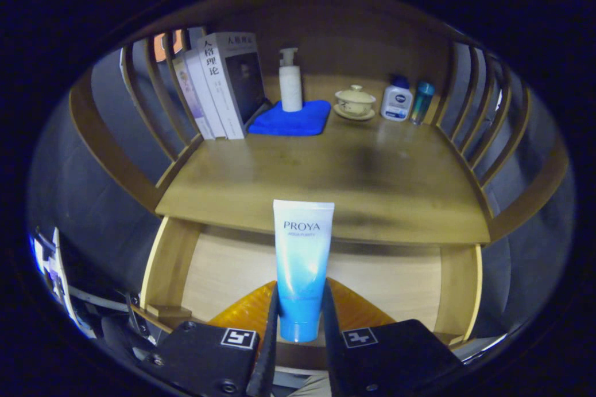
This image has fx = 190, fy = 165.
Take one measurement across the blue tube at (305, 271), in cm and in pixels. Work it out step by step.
Physical size: about 3.4 cm
Opposite edges: (276, 270), (326, 273)
Size in pixels = sqrt((326 - 276)^2 + (273 - 270)^2) = 50 px
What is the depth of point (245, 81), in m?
0.243
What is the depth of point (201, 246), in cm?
31.8
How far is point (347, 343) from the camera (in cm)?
5.4
